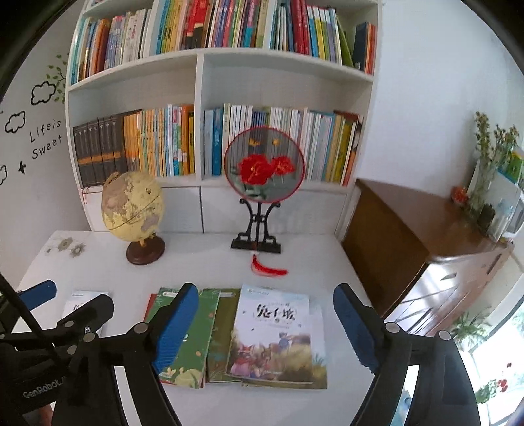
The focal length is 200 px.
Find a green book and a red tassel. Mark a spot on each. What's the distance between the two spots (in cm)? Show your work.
Green book: pixel (228, 302), depth ~ 43.6 cm
Red tassel: pixel (257, 266), depth ~ 57.0 cm
Offset in the image plane ~ 8.7 cm
Depth offset = 57.0 - 43.6 = 13.4 cm
Distance = sqrt(offset in the image plane**2 + depth offset**2) = sqrt(8.7**2 + 13.4**2) = 16.0 cm
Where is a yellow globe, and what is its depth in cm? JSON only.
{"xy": [131, 196], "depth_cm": 40.0}
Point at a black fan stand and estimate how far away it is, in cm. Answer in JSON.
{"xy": [242, 242], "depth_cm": 63.3}
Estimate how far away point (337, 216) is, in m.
0.697
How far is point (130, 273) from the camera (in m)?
0.489
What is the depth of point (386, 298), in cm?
45.9
